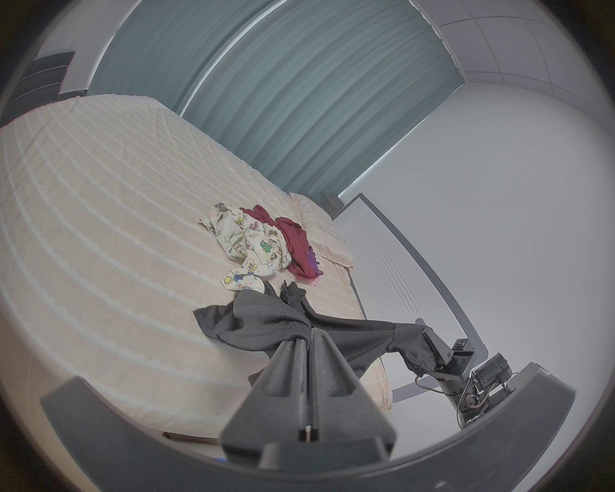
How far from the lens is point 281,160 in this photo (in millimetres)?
1502

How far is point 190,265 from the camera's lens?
37.4cm

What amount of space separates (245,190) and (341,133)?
3.794 ft

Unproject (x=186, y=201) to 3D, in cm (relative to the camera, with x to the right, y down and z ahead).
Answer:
(-42.1, -15.5, 49.1)

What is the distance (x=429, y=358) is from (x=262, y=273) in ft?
1.471

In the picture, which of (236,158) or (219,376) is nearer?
(219,376)

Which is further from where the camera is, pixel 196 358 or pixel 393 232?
pixel 393 232

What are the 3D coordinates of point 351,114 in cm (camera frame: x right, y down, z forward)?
(41.5, -124.0, 128.4)

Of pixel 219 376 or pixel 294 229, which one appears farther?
pixel 294 229

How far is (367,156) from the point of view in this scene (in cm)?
158.3

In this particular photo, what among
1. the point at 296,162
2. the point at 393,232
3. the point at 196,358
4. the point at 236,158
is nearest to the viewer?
the point at 196,358

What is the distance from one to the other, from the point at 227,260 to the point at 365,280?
798 millimetres

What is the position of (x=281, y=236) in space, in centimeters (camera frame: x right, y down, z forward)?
(-9.0, -3.2, 58.0)

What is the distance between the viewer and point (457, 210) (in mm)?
725

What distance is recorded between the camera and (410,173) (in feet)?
3.755

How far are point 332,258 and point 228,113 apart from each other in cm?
152.5

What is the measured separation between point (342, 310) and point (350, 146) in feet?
5.024

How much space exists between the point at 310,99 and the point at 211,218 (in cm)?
141.4

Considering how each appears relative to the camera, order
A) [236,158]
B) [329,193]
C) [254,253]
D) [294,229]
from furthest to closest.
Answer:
[329,193], [236,158], [294,229], [254,253]

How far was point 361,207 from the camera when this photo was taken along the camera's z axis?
1.364 metres

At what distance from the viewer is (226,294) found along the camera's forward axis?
15.94 inches

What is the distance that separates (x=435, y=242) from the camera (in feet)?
2.502

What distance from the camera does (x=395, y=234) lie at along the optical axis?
97.9cm
